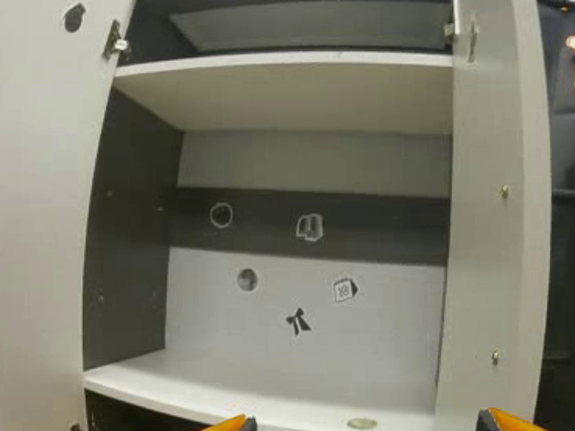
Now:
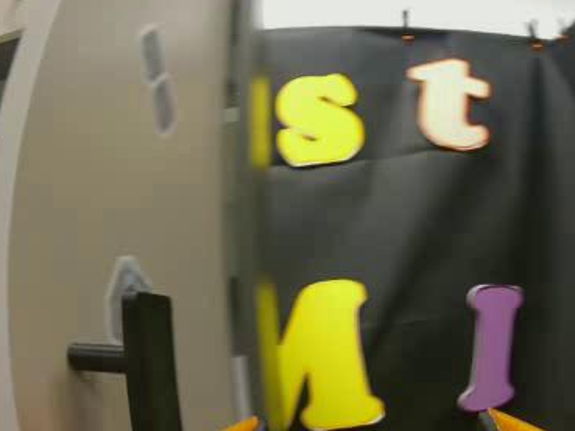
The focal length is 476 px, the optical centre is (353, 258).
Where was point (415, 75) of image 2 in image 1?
[571, 44]
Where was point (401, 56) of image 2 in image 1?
[559, 30]
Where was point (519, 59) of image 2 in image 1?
out of view
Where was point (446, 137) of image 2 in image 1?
out of view
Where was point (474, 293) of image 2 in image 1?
out of view
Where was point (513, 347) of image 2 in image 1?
out of view
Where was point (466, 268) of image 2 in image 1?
out of view
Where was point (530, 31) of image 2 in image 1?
out of view
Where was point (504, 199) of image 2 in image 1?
out of view
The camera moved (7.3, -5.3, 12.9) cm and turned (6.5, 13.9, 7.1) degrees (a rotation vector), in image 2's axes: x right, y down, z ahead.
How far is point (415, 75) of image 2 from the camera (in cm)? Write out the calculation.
Match in image 1: (571, 44)
Lens distortion: too large to triangulate
Depth: about 90.0 cm
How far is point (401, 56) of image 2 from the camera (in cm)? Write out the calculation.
Match in image 1: (559, 30)
Lens distortion: too large to triangulate
Depth: about 90.0 cm
